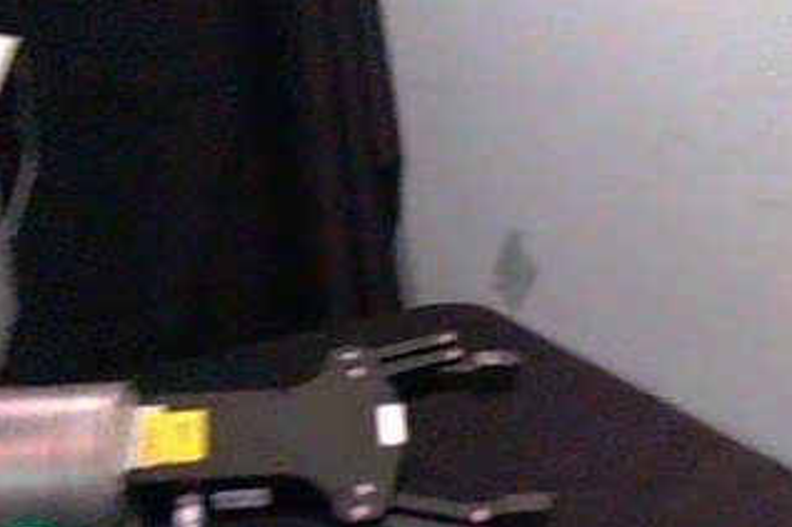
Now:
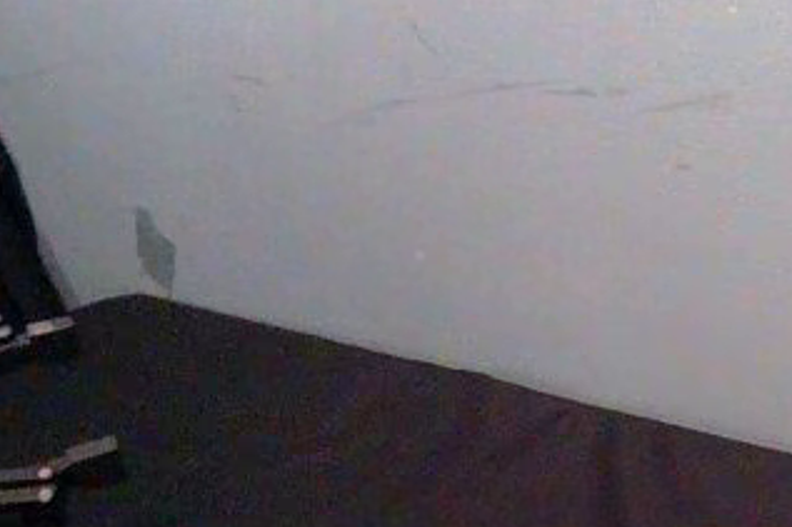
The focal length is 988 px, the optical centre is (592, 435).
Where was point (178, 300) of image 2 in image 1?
[520, 322]
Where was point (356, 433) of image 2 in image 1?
[703, 522]
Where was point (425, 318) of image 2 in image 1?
out of view
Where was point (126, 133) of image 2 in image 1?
[526, 159]
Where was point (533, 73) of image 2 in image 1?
out of view
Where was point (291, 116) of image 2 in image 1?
[712, 186]
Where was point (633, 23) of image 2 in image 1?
out of view
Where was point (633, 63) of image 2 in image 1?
out of view
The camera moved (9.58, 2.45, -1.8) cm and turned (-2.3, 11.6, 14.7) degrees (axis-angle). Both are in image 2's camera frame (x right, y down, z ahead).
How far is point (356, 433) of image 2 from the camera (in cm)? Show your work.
Same point in image 1: (703, 522)
Lens distortion: small
Without the rotation = (703, 522) rotated by (2.3, -11.6, -14.7) degrees = (518, 477)
Shift in x = 518 - 356 = 162 px
Pixels from centre = 518 - 592 = -74 px
Depth = (focal length × move right - pixels from centre × move ahead) / shift = (988 × 9.58 - (-74) × (-1.8)) / 162 = (9465.04 - 133.2) / 162 = 9331.84 / 162 = 57.6 cm
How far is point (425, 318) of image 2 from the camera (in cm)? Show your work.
Same point in image 1: out of view, so can't triangulate
Depth ≈ 62.8 cm
